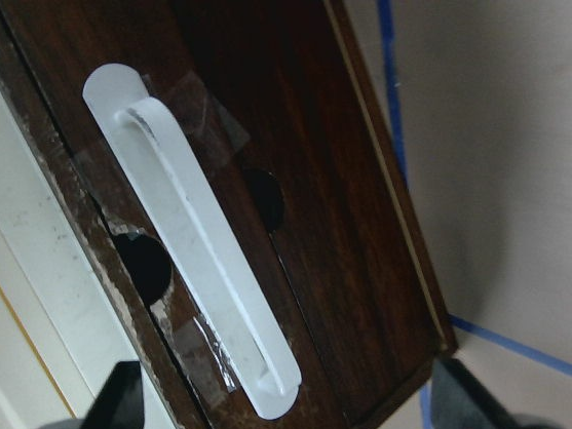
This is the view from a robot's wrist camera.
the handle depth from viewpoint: 22.5 centimeters
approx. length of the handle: 20.4 centimeters
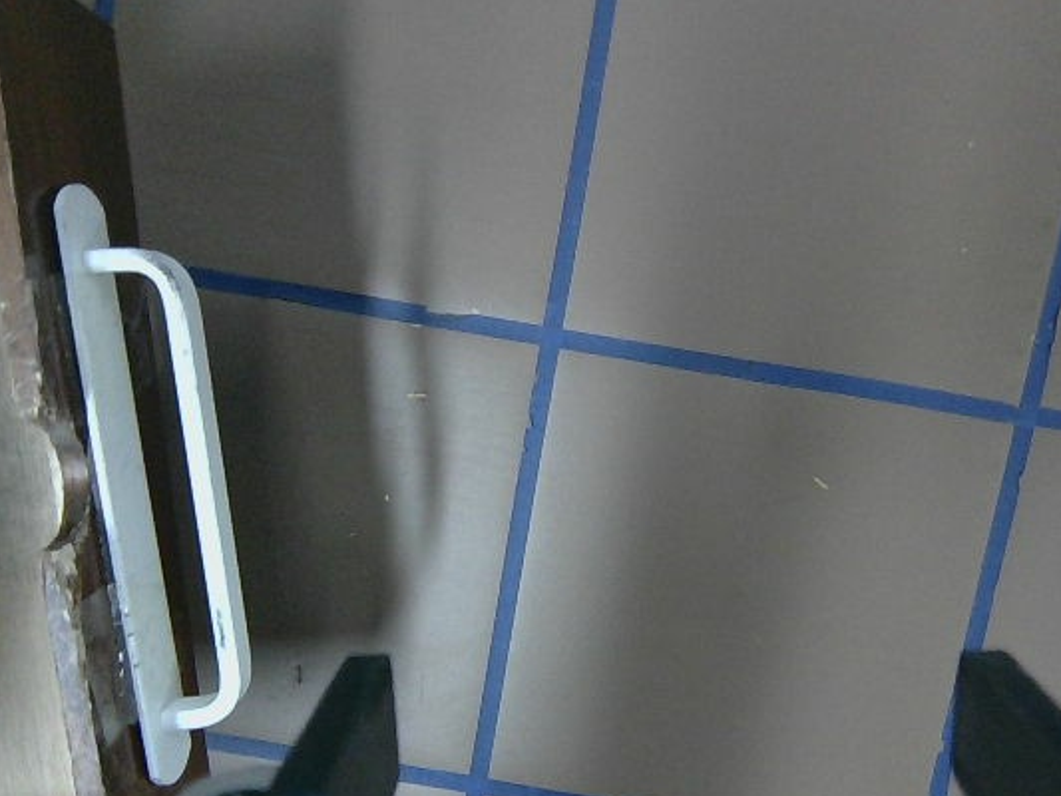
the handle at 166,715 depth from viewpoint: 32.1 centimeters
